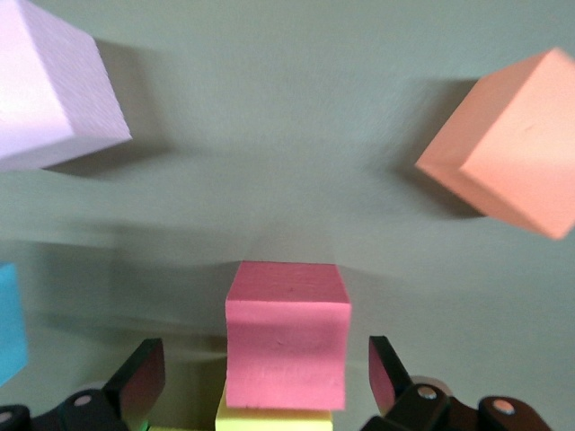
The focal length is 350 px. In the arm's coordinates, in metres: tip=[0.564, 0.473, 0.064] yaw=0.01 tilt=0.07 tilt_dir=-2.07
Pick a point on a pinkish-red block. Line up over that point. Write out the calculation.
Pinkish-red block: at (288, 331)
Where the gripper would land: (267, 341)
Gap right in the picture ≈ 0.010 m
Gap up in the picture ≈ 0.005 m
Picture right, in the arm's axes = (cos(yaw), sin(yaw)) = (cos(0.01), sin(0.01)) = (1.000, 0.010)
Picture up, in the arm's axes = (-sin(yaw), cos(yaw)) = (-0.010, 1.000)
Move = gap right × picture right + gap up × picture up = 0.010 × (1.000, 0.010) + 0.005 × (-0.010, 1.000) = (0.010, 0.005) m
Goal = tip + move = (0.564, 0.473) + (0.010, 0.005) = (0.574, 0.478) m
Length of the move = √(0.010² + 0.005²) = 0.011 m
Lined up already (within 0.02 m)? 0.011 < 0.02, so yes
